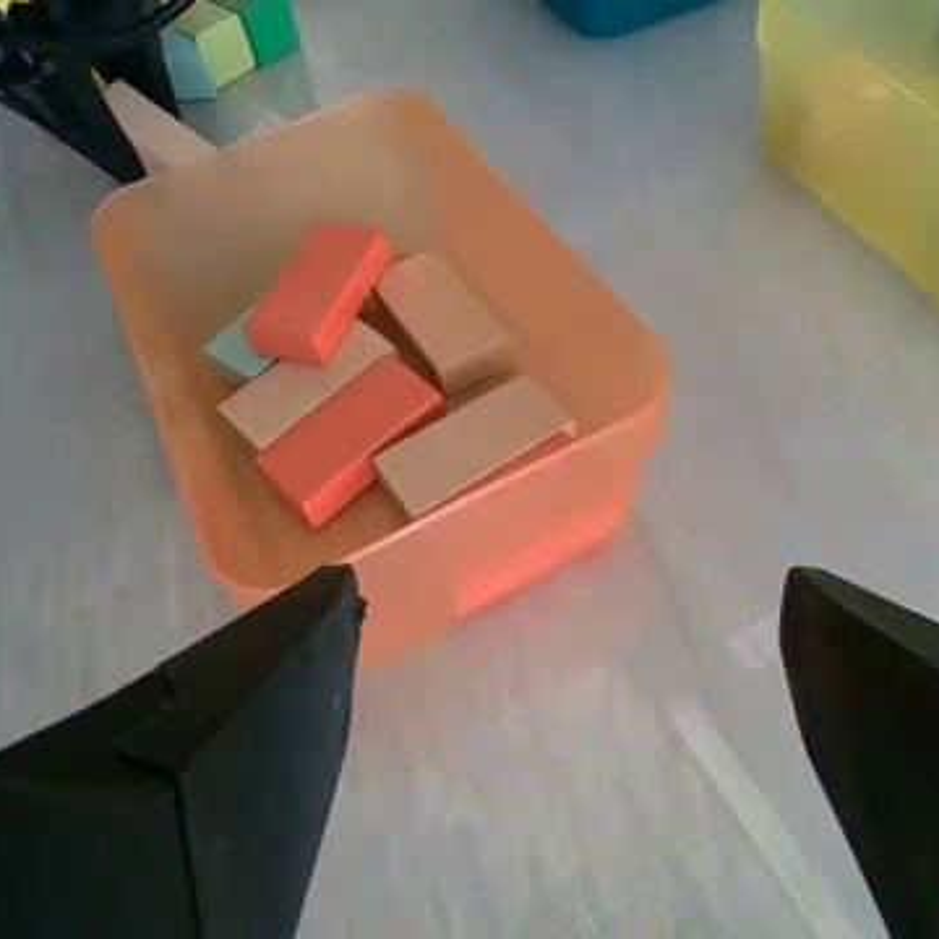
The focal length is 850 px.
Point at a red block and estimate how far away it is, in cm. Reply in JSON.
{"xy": [306, 314], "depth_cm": 29.7}
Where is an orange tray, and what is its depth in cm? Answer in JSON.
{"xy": [374, 165], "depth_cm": 32.4}
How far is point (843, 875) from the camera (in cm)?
20.4
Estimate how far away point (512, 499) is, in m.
0.209
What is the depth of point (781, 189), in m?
0.358
